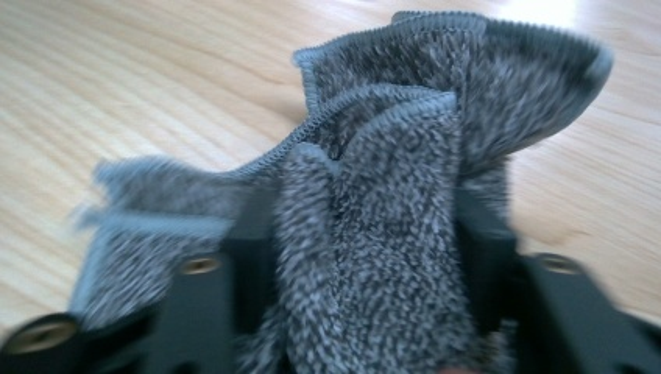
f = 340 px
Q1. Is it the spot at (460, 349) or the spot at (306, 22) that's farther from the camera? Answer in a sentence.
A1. Comparing the spot at (306, 22) and the spot at (460, 349), the more distant object is the spot at (306, 22).

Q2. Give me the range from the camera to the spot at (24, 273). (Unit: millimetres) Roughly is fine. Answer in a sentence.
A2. Measured from the camera, the spot at (24, 273) is 98 millimeters away.

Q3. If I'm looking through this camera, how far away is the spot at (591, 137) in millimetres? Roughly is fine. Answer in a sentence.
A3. The z-distance from the camera to the spot at (591, 137) is 155 millimeters.

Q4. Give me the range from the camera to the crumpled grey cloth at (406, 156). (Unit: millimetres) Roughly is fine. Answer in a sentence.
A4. The crumpled grey cloth at (406, 156) sits 84 millimeters from the camera.

